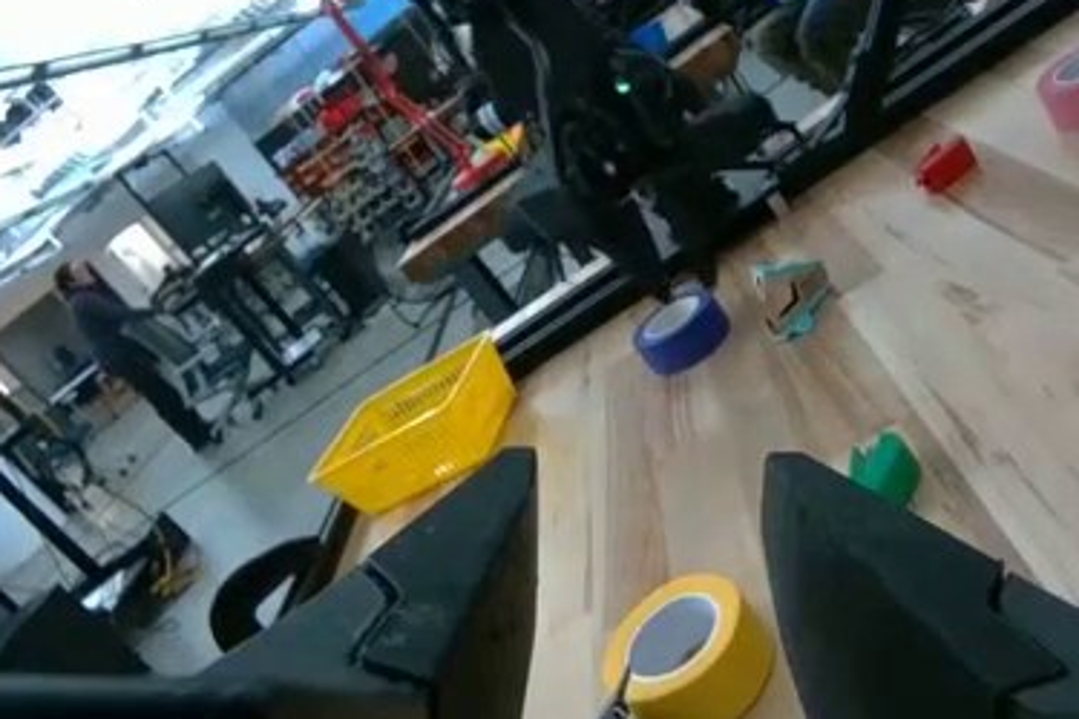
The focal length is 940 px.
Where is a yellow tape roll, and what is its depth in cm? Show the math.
Position in the image: (691, 639)
Endpoints: (635, 716), (743, 608)
Size in the image = √((743 - 635)² + (716 - 608)²) = 153 px
True size ≈ 5.5 cm
Depth = focal length × true size / size in the image = 940 × 5.5 / 153 = 33.8 cm
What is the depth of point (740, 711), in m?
0.335
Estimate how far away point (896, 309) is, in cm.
49.8
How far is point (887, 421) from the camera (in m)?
0.422
